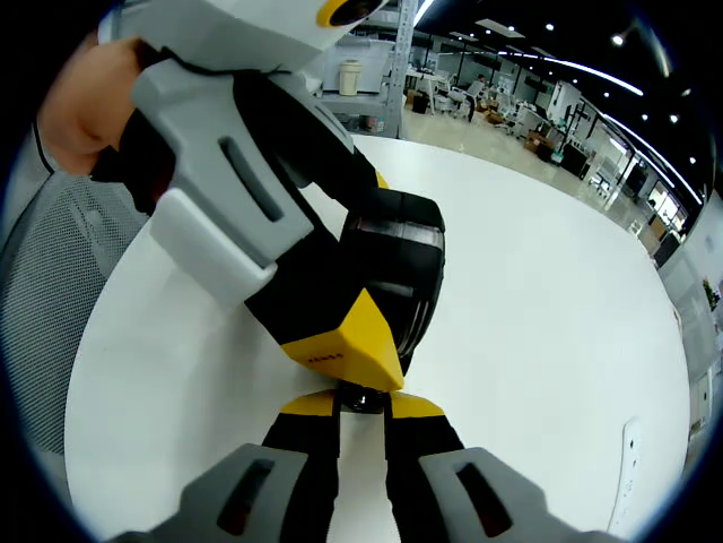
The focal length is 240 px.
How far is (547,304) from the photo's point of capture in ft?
0.578

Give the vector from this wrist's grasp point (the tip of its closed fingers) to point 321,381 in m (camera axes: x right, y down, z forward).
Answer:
(-0.030, -0.003, 0.003)

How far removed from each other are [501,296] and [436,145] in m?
2.734

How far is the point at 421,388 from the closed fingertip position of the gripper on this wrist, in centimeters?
3.0

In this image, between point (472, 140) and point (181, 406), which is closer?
point (181, 406)

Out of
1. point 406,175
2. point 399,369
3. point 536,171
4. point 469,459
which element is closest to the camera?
point 469,459

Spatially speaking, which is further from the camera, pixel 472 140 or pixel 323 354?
pixel 472 140

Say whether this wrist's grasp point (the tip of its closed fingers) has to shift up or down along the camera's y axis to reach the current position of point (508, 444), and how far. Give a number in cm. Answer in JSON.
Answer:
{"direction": "down", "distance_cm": 4.5}

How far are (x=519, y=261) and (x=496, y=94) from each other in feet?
17.646

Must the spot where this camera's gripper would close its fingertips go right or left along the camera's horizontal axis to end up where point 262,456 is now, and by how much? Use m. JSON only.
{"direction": "left", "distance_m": 0.035}

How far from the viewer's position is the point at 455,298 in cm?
17.2

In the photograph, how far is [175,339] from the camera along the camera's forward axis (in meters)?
0.128

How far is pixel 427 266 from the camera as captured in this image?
8.6 cm

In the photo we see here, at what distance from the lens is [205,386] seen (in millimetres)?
115

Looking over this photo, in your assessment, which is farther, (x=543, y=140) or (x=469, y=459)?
(x=543, y=140)

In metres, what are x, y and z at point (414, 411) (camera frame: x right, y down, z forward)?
(0.019, 0.052, 0.084)

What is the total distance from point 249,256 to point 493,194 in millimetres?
326

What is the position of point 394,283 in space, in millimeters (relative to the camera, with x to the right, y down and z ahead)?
(10, 1, 85)

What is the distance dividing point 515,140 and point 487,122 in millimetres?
751

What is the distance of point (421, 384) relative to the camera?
0.133 metres

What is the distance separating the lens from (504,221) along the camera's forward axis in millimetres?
243

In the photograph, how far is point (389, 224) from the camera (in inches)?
3.57

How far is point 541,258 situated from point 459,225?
106 millimetres

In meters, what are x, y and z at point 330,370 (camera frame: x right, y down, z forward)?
(-0.011, 0.029, 0.072)

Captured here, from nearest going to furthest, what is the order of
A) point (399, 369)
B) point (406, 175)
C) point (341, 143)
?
point (399, 369)
point (341, 143)
point (406, 175)

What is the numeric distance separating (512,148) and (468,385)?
13.377 ft

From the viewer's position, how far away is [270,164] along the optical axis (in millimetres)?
55
